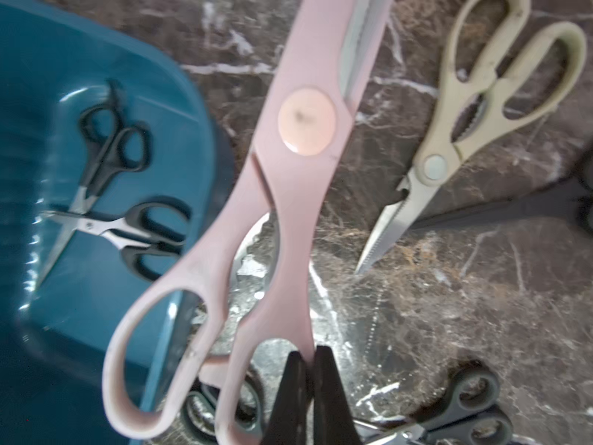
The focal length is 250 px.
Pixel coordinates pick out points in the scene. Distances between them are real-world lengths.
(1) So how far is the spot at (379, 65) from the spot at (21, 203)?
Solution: roughly 270mm
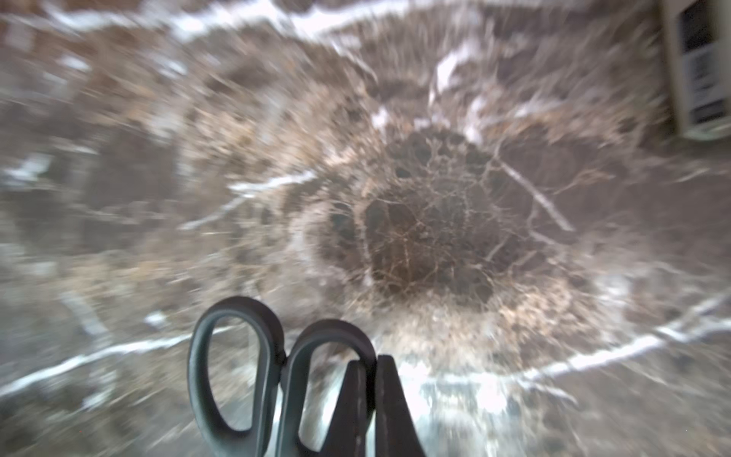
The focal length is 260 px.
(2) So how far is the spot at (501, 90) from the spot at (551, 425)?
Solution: roughly 148mm
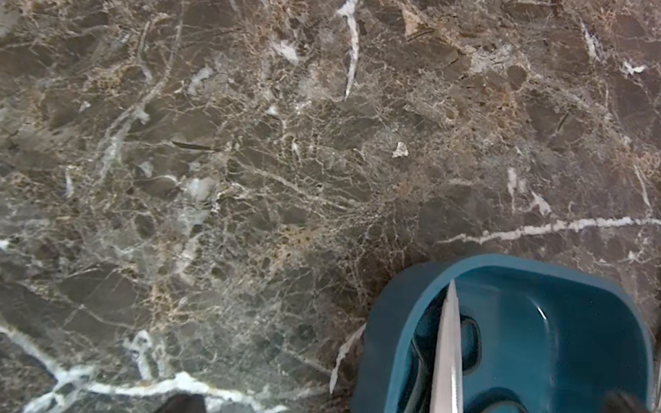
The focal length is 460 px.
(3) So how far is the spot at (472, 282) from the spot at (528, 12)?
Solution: roughly 179mm
